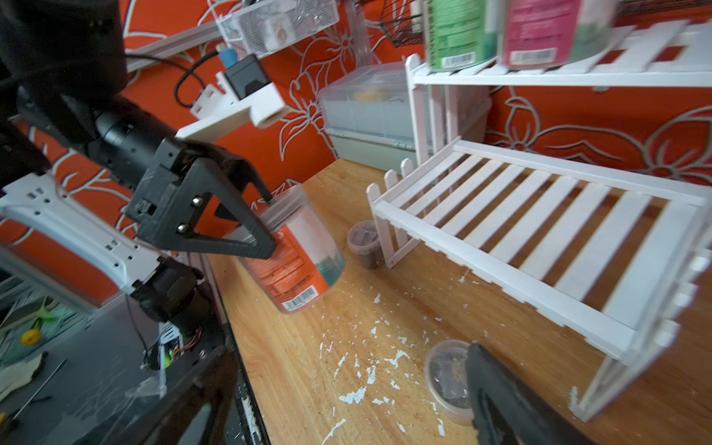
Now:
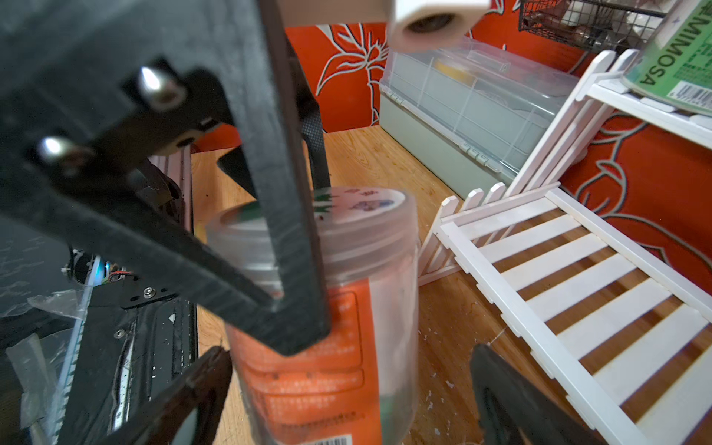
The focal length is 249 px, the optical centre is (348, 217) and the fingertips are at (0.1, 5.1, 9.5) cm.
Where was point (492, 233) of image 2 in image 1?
[417, 194]
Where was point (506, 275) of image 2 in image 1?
[426, 218]
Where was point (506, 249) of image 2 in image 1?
[427, 200]
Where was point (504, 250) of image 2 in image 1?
[426, 201]
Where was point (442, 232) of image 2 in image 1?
[377, 210]
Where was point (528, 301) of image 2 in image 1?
[443, 227]
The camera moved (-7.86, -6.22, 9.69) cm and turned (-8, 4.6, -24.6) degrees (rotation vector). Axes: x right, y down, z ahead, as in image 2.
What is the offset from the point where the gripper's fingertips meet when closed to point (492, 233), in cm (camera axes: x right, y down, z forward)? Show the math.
Match in image 1: (417, 194)
Lens distortion: small
With the camera's turn undone = (417, 194) rotated by (8, -4.6, 24.6) degrees = (408, 187)
Parallax in x = 408 - 492 = -84 px
Pixels from centre = 408 - 348 = 60 px
Depth = (focal length * move right - pixels from centre * move ahead) / parallax = (249 * (-7.86) - 60 * 9.69) / (-84) = (-1957.14 - 581.4) / (-84) = -2538.54 / (-84) = 30.2 cm
Right of the camera = (x - centre x) * depth / focal length = (492 - 348) * 30.2 / 249 = 17.5 cm
Down from the camera = (y - centre y) * depth / focal length = (233 - 217) * 30.2 / 249 = 1.9 cm
From the fingertips = (right, down, depth) - fingertips = (17.5, 1.9, 30.2) - (0.1, 5.1, 9.5) = (17.4, -3.2, 20.7) cm
Would the fingertips close on that exact spot? no
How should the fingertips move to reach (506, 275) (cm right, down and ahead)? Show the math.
Match in image 1: (426, 218)
Lens distortion: small
With the camera's turn undone = (426, 218) rotated by (8, -4.6, 24.6) degrees = (405, 212)
Parallax in x = 405 - 506 = -101 px
Pixels from centre = 405 - 348 = 57 px
Depth = (focal length * move right - pixels from centre * move ahead) / parallax = (249 * (-7.86) - 57 * 9.69) / (-101) = (-1957.14 - 552.33) / (-101) = -2509.47 / (-101) = 24.8 cm
Right of the camera: about 15.7 cm
Down from the camera: about 5.5 cm
From the fingertips = (right, down, depth) - fingertips = (15.7, 5.5, 24.8) - (0.1, 5.1, 9.5) = (15.6, 0.4, 15.3) cm
Would the fingertips close on that exact spot? no
